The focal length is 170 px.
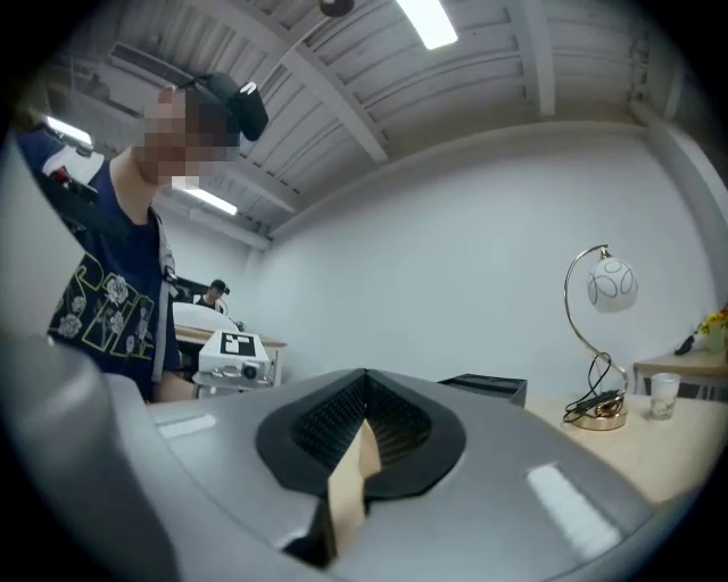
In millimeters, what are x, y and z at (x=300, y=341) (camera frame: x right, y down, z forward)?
(-657, 540, 1622)

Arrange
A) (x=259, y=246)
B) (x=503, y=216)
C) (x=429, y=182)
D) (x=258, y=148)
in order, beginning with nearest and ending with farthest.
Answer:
(x=503, y=216)
(x=429, y=182)
(x=258, y=148)
(x=259, y=246)

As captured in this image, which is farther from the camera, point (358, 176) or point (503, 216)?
point (358, 176)

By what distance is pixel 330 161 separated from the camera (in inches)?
67.26

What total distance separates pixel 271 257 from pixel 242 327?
57.00 inches

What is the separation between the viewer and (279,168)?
1.782m

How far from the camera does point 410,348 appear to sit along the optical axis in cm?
103.3

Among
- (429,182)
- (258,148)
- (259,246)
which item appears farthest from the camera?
(259,246)

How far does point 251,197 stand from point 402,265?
2556 mm

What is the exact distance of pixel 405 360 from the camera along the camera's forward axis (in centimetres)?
102.6

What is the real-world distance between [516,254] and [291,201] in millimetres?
2500

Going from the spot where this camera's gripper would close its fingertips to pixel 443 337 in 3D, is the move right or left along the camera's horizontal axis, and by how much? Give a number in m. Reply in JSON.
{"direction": "right", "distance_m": 0.458}

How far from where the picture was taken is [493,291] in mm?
836

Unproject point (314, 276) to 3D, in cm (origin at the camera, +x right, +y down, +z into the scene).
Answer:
(-53.2, -11.5, 172.2)

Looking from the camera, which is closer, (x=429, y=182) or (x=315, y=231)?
(x=429, y=182)

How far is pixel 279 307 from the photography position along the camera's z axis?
1995 millimetres

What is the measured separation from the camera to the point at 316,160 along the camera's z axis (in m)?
1.698

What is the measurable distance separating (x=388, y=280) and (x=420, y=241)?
357 mm

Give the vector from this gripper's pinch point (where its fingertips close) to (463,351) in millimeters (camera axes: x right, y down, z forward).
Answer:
(552, 306, 749)

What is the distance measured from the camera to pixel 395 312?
3.760 feet

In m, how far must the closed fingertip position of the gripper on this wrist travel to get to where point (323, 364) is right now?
1.468

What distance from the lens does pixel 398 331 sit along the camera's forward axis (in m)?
1.101

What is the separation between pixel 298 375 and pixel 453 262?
168.2 centimetres

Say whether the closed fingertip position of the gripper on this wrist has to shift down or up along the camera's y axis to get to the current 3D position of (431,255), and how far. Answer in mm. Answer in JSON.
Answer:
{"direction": "up", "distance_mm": 271}

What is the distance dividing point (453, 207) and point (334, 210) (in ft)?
4.111

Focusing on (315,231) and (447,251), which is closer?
(447,251)

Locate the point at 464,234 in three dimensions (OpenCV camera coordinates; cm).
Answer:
(63.2, -34.3, 99.0)
